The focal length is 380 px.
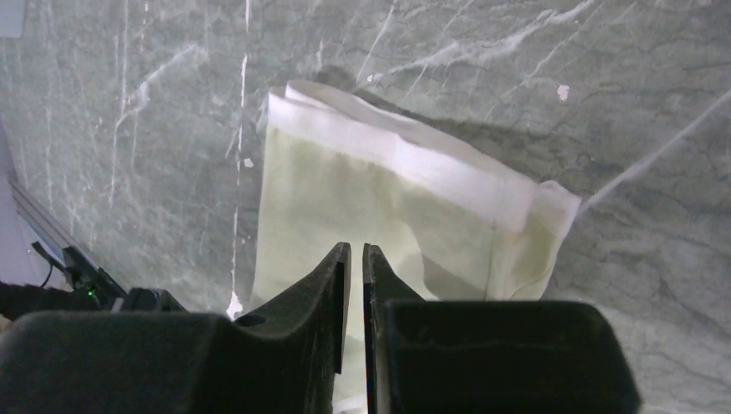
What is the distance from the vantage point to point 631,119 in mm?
117

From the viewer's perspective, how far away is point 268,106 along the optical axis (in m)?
0.208

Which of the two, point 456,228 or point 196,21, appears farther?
point 196,21

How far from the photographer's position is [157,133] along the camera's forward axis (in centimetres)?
28.7

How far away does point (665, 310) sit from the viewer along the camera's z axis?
0.128 metres

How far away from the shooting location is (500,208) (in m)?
0.148

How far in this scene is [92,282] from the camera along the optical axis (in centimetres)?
46.5

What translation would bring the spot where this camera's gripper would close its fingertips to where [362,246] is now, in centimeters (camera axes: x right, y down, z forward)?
(0.1, 0.3, 4.9)

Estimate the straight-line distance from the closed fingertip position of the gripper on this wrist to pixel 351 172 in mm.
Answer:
50

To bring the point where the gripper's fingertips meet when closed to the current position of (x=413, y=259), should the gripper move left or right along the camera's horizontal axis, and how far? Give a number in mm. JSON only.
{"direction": "right", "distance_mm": 26}

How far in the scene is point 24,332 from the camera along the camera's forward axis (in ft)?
0.109

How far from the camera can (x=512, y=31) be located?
12.9cm

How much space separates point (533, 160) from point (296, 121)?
11.4cm

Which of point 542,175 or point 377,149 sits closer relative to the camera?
point 542,175

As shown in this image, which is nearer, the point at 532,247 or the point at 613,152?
the point at 613,152

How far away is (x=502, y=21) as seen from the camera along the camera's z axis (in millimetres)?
130

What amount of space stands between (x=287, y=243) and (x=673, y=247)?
18.3 centimetres

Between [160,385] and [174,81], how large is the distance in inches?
10.66

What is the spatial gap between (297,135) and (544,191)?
121 millimetres

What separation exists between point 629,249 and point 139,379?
0.146m

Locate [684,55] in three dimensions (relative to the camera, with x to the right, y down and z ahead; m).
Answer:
(0.090, -0.043, 0.106)

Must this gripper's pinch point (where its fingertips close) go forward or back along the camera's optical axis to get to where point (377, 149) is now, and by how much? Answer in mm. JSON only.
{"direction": "forward", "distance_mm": 21}

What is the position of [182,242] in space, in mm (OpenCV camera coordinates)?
(-162, 32, 318)

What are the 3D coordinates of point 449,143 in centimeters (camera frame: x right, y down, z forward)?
(3.2, -2.5, 15.3)

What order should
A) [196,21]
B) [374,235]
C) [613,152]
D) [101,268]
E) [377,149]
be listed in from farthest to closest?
[101,268], [196,21], [374,235], [377,149], [613,152]

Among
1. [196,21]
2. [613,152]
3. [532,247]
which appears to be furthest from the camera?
[196,21]
